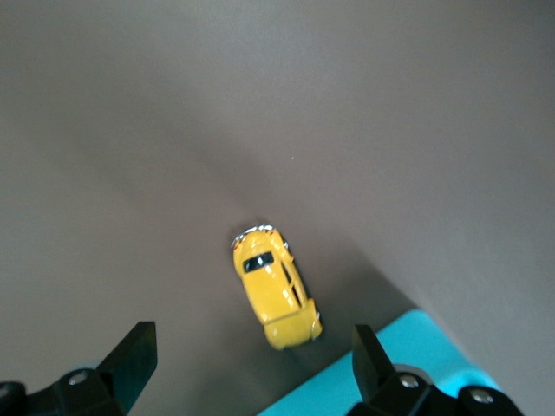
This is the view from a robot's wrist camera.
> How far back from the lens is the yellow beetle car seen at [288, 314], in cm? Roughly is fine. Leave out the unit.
27
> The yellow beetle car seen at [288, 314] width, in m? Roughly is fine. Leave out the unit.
0.04
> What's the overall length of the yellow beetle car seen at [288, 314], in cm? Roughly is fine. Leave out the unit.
10
